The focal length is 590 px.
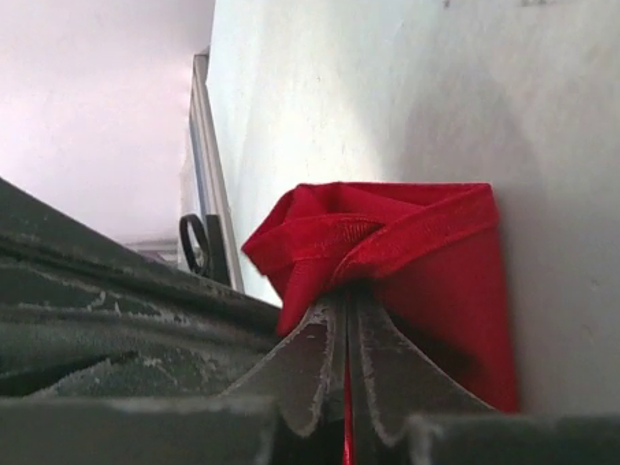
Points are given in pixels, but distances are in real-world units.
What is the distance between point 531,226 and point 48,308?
0.091 metres

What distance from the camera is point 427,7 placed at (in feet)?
0.479

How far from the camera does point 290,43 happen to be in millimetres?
270

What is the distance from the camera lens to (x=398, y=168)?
0.534 feet

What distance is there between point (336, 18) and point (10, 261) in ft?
0.464

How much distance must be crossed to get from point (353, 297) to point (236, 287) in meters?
0.278

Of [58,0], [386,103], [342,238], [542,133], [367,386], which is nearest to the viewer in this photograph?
[367,386]

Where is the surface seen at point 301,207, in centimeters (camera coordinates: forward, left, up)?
(14.5, 0.2, 0.6)

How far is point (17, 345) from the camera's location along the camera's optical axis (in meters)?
0.120

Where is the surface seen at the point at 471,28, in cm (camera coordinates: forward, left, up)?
(12.7, -3.6, 4.5)

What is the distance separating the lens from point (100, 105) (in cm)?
62.5

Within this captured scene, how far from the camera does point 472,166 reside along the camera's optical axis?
127 mm

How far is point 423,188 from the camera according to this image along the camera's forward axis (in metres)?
0.129

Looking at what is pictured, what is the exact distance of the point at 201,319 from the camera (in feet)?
0.413

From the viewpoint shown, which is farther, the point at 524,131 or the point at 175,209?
the point at 175,209

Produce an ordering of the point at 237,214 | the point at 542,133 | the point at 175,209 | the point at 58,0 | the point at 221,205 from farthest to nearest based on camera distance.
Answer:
the point at 175,209
the point at 58,0
the point at 221,205
the point at 237,214
the point at 542,133

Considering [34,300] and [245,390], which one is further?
[34,300]

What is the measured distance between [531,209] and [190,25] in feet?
1.747

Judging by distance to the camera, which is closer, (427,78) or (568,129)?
(568,129)

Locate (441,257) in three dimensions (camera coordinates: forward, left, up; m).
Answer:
(0.116, -0.026, -0.005)

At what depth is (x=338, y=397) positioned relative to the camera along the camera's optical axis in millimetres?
78

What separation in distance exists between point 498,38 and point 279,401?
85 mm
